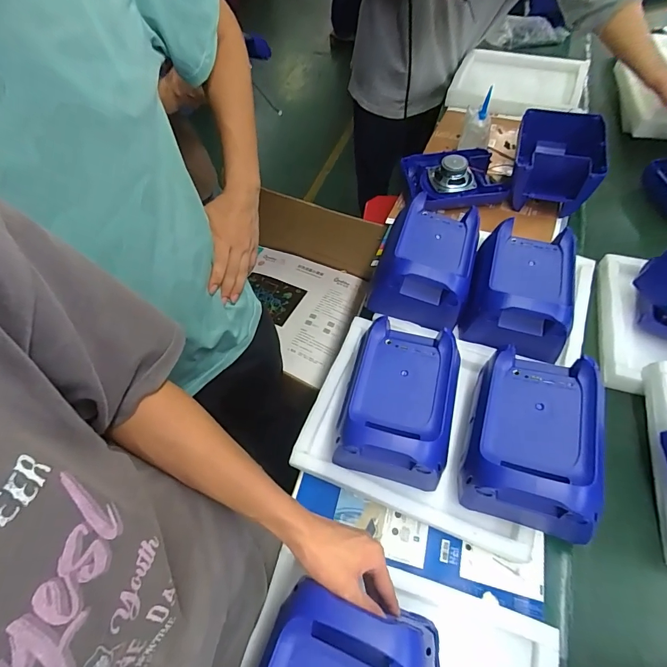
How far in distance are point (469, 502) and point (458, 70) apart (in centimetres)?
133.6

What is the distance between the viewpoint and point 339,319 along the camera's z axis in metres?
1.112

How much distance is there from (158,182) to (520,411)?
54.2 centimetres

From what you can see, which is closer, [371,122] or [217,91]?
[217,91]

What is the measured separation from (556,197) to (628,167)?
391 millimetres

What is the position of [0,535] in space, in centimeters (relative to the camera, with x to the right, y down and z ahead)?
(-16.6, 10.1, 19.5)

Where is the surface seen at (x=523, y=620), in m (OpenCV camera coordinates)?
(0.231, 0.349, 0.475)

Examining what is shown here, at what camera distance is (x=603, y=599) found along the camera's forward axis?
0.568 metres

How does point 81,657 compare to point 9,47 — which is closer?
point 81,657

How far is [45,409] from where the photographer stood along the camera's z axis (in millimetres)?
237

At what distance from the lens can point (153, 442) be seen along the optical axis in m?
0.366

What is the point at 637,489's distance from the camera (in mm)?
616

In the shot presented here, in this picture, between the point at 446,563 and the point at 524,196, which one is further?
the point at 524,196

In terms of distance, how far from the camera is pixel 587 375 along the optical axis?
527mm

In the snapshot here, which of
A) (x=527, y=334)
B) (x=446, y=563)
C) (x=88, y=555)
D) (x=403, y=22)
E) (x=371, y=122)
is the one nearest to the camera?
(x=88, y=555)

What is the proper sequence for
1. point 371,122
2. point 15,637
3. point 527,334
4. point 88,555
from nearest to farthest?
point 15,637
point 88,555
point 527,334
point 371,122

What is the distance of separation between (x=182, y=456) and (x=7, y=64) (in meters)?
0.361

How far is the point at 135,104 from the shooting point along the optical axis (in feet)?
1.317

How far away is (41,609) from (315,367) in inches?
32.71

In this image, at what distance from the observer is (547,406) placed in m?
0.525

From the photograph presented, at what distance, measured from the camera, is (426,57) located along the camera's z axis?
1095 mm

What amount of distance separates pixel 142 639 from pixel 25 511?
18.0 cm

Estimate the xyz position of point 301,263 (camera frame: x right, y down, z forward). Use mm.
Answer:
(-100, -222, 1239)
